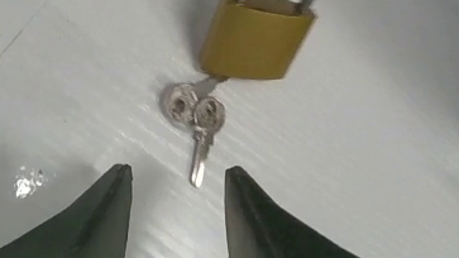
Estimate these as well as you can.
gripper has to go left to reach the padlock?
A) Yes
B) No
B)
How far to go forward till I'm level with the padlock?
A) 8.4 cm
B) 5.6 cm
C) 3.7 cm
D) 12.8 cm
B)
